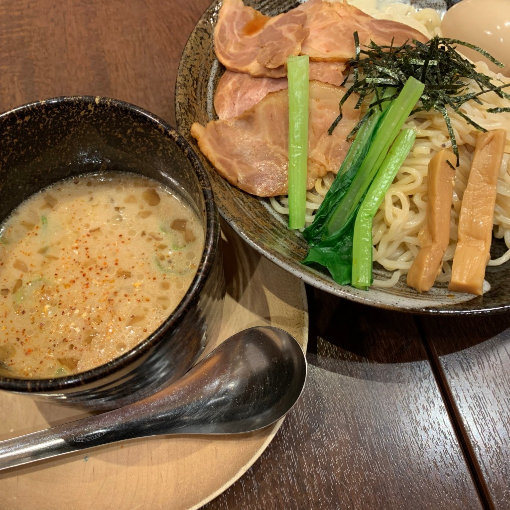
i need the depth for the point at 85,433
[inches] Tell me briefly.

Roughly 7.8 inches.

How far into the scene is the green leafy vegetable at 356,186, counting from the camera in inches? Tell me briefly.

Depth: 10.4 inches.

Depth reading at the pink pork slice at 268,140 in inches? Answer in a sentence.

The pink pork slice at 268,140 sits about 11.1 inches away.

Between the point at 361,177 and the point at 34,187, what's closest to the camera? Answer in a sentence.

The point at 34,187 is closer.

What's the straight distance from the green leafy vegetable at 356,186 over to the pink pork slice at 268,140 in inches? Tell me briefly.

Around 1.9 inches.

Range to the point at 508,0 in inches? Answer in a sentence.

The camera is 12.0 inches from the point at 508,0.

